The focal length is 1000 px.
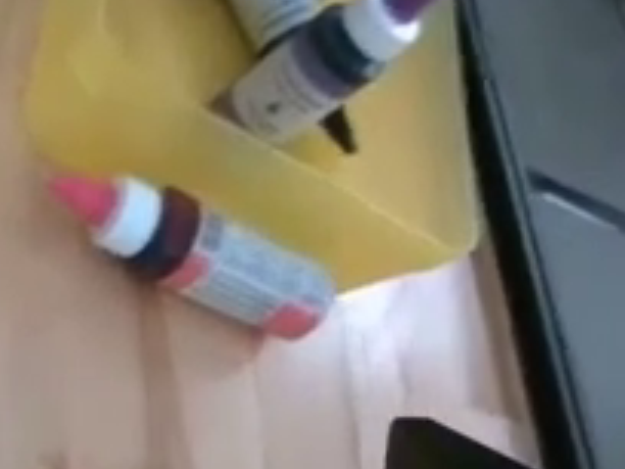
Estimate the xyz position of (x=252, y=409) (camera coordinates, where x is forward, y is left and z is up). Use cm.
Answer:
(39.4, 2.5, -6.9)

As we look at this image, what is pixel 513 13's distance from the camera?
2917mm

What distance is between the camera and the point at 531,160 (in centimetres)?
261.3

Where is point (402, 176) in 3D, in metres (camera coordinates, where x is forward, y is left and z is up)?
(0.475, -0.038, 0.026)

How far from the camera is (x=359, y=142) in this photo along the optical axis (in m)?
0.495

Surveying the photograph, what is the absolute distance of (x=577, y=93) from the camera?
117.05 inches

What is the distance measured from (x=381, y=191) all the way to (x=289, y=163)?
0.121 meters

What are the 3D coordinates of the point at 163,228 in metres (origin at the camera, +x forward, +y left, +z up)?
(0.360, 0.054, 0.002)

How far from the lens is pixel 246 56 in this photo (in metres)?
0.488

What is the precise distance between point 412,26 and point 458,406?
18.6 cm

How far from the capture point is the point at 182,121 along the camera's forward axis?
0.347 m

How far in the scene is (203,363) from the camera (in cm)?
38.6

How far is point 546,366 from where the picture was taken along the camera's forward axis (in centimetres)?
53.3

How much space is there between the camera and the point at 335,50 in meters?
0.401
